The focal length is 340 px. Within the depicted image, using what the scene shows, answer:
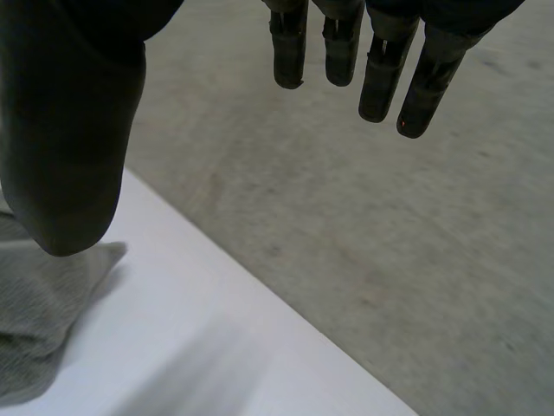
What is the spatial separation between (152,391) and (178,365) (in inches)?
1.96

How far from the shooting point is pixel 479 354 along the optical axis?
600 mm

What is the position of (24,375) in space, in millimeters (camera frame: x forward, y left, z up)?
(379, 280, -191)

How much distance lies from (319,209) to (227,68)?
1.115 ft

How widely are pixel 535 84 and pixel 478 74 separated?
0.084 metres

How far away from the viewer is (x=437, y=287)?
0.611 meters

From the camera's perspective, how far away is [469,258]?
0.590 metres

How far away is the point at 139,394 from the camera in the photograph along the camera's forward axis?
439 mm

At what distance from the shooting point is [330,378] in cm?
60.5

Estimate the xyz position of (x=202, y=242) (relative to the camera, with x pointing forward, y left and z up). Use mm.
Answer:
(714, 150, -77)

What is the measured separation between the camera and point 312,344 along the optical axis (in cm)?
64.2

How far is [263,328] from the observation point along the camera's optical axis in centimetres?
61.6

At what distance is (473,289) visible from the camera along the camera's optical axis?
0.593 metres

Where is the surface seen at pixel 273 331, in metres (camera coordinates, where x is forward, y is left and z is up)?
(0.621, 0.002, -0.230)

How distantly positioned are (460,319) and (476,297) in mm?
49

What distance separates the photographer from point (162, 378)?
46.7cm

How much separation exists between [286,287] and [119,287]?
1.050 ft

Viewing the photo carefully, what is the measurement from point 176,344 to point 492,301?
1.748 feet
